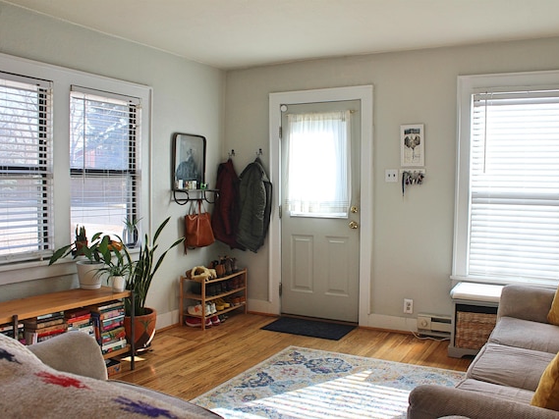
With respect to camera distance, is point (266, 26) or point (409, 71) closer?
point (266, 26)

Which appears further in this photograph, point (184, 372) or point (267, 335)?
point (267, 335)

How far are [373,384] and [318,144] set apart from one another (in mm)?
2333

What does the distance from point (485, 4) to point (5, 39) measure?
303 cm

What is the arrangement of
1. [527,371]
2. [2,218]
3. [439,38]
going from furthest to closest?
[439,38] > [2,218] > [527,371]

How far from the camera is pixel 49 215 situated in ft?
12.1

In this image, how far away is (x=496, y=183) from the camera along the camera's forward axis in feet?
14.0

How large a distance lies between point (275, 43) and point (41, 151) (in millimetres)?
1986

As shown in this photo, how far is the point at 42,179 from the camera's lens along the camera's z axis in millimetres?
3646

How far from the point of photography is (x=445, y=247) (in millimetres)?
4480

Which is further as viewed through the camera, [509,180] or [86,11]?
[509,180]

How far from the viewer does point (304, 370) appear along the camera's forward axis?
3.73 metres

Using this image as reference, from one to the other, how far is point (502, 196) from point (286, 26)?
7.13 ft

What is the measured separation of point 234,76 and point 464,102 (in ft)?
7.50

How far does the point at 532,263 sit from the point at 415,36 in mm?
2007

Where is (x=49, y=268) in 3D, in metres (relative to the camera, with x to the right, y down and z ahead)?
(-1.57, 0.40, 3.67)

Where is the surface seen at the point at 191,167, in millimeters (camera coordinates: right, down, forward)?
(-825, -394, 4984)

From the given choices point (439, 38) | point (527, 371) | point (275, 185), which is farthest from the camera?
point (275, 185)

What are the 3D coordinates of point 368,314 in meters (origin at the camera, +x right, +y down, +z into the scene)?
(0.81, 0.96, 4.82)

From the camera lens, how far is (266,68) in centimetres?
521

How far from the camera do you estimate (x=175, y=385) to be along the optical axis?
3469mm

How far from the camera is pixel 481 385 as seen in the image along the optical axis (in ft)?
7.45

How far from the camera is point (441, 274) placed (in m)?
4.50
